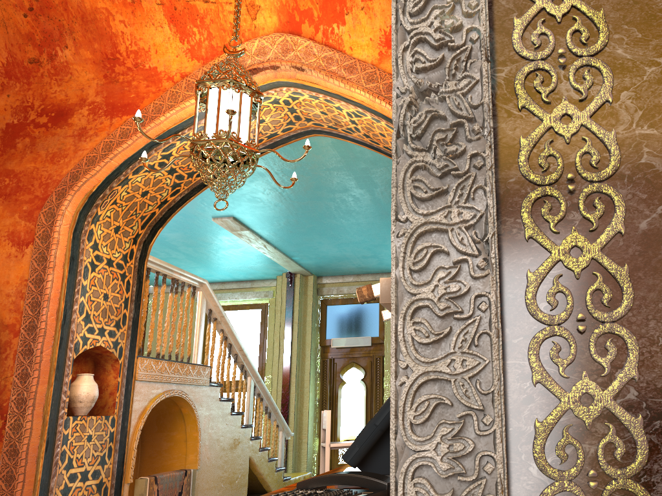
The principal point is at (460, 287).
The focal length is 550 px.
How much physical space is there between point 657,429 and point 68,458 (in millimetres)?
5465

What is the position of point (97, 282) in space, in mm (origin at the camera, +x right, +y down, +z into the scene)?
(-3522, -47, 5290)

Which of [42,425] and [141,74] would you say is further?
[141,74]

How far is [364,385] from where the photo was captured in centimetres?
1248

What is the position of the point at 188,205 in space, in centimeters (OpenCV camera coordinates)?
(-416, -123, 828)

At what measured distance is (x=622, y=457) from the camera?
47.2 inches

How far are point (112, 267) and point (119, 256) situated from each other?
0.53 ft

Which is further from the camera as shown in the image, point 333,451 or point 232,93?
point 333,451

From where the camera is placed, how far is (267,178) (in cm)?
746

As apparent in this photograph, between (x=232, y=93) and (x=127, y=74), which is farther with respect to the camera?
(x=127, y=74)

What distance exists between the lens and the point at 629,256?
1.30 meters

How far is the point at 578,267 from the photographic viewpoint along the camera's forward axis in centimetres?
129

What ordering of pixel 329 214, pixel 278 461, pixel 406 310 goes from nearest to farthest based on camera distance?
1. pixel 406 310
2. pixel 329 214
3. pixel 278 461

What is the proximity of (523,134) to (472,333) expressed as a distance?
1.78 ft

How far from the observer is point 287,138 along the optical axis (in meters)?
6.15

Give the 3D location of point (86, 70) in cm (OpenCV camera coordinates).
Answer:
(-360, -206, 520)

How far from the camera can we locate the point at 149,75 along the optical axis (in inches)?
204

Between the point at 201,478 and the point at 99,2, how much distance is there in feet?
17.7

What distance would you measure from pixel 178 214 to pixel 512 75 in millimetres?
8534

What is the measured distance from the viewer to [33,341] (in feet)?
15.5

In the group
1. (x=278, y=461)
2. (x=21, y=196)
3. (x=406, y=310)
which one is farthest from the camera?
(x=278, y=461)

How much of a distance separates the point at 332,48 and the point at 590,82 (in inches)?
170

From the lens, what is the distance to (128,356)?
5.69 metres
